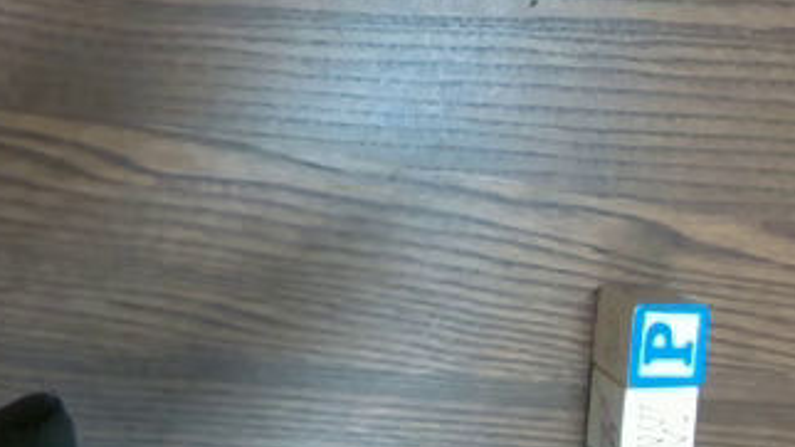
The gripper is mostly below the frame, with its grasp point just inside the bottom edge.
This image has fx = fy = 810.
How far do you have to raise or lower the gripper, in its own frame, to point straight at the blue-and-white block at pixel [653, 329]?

down 10.4 centimetres

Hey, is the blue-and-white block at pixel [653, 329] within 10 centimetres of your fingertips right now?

no

